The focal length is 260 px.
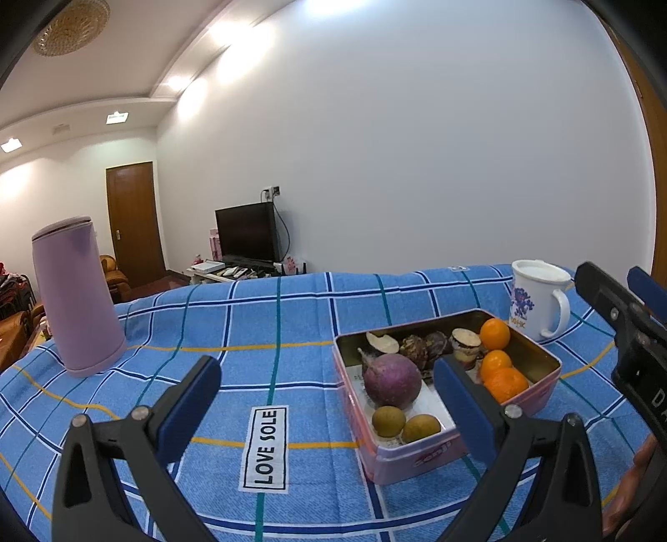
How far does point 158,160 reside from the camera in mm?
3254

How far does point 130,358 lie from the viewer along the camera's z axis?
28.7cm

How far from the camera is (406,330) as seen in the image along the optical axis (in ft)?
0.90

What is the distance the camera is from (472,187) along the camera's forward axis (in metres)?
1.02

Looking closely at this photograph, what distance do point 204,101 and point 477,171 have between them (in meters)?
2.86

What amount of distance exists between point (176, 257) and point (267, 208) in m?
2.65

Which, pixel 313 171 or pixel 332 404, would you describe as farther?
pixel 313 171

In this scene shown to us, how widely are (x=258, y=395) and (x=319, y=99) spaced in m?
1.73

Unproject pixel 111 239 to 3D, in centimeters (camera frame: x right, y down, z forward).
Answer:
(-346.9, -73.9, 297.8)

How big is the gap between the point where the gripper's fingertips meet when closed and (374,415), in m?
0.10

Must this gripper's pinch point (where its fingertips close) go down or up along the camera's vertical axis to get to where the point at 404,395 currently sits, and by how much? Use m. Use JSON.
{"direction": "down", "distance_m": 0.056}

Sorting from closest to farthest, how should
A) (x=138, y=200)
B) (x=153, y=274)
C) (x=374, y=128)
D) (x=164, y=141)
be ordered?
(x=374, y=128) → (x=164, y=141) → (x=138, y=200) → (x=153, y=274)

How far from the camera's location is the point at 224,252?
2.22m

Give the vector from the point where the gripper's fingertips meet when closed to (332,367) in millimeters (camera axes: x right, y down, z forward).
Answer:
(7, 61, 154)

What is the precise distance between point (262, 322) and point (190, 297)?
14.2 cm

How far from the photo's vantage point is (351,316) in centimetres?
35.9

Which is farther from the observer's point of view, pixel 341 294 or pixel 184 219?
pixel 184 219

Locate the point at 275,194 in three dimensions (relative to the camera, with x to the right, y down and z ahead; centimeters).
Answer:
(-38.4, -68.8, 181.4)

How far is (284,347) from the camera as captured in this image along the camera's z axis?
32.5 cm

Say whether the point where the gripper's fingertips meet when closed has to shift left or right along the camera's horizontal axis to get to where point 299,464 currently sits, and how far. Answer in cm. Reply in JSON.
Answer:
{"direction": "left", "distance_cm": 2.1}

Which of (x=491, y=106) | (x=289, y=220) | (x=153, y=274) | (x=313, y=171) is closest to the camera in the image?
(x=491, y=106)

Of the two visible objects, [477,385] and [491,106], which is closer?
[477,385]

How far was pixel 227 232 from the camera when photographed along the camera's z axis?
2091 millimetres

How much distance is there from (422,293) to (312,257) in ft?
4.75

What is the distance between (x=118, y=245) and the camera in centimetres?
310.3

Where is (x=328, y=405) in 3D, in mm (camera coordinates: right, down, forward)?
(2, 116, 228)

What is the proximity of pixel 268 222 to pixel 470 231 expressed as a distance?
1.31 metres
